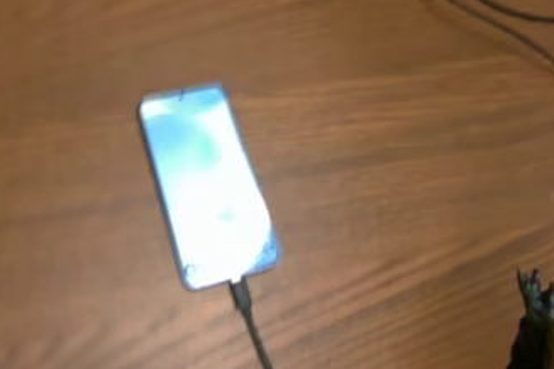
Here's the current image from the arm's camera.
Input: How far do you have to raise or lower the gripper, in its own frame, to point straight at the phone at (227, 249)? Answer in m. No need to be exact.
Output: down 0.18 metres
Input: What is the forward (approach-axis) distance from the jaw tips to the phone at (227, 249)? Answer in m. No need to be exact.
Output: 0.27 metres
